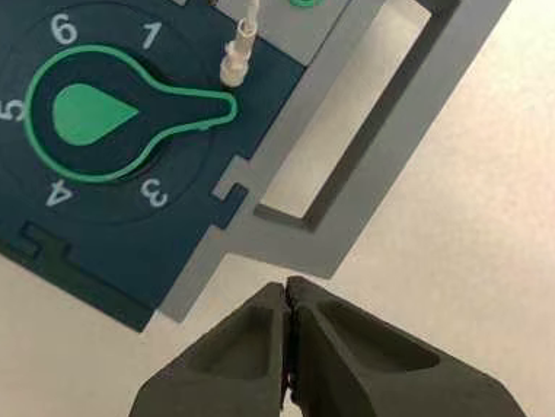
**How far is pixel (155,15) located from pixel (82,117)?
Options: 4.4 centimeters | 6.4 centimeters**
4.4 centimeters

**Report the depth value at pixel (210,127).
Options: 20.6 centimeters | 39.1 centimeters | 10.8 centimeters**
20.6 centimeters

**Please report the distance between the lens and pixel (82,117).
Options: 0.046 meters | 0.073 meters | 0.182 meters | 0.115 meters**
0.182 meters

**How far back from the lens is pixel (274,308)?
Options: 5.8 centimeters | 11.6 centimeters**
11.6 centimeters

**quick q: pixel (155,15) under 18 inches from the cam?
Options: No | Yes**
Yes

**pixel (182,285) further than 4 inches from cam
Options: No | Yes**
Yes

